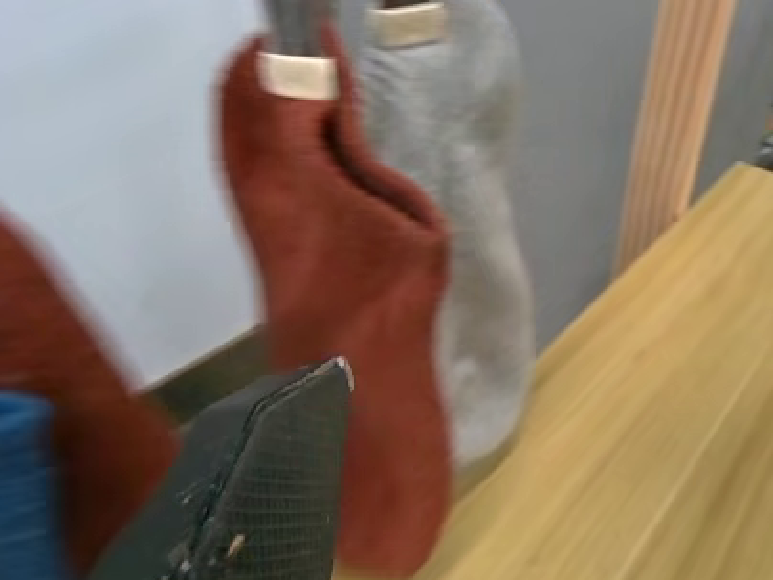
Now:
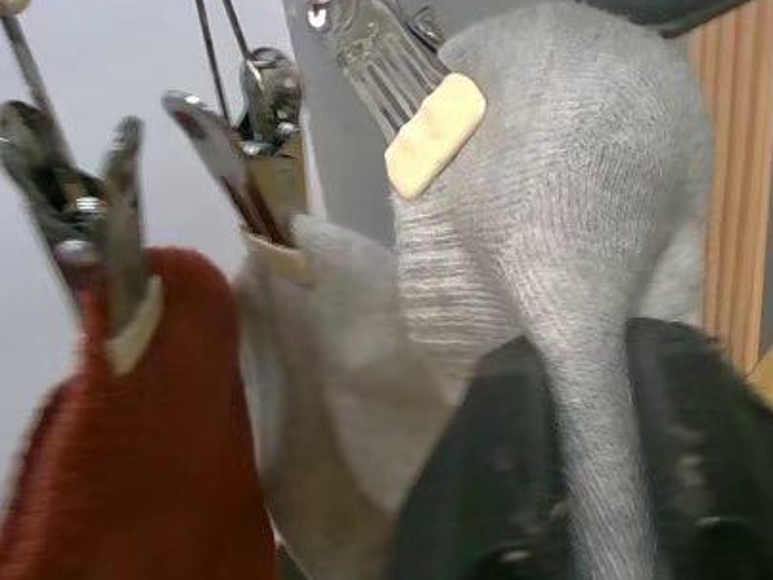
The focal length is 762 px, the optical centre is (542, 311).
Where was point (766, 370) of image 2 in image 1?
[694, 214]
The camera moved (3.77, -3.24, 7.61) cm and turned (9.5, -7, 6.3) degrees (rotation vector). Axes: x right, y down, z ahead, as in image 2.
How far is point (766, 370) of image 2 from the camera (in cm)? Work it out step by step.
Same point in image 1: (694, 214)
Lens distortion: small
Corrected for the turn = (694, 214) rotated by (-9.5, 7, -6.3) degrees = (787, 318)
Parallax in y = 318 − 370 = -52 px
Pixels from centre = 318 − 311 = 7 px
Depth = (focal length × move down − pixels from centre × move ahead) / parallax = (762 × (-3.24) − 7 × 7.61) / (-52) = (-2468.88 − 53.27) / (-52) = -2522.15 / (-52) = 48.5 cm
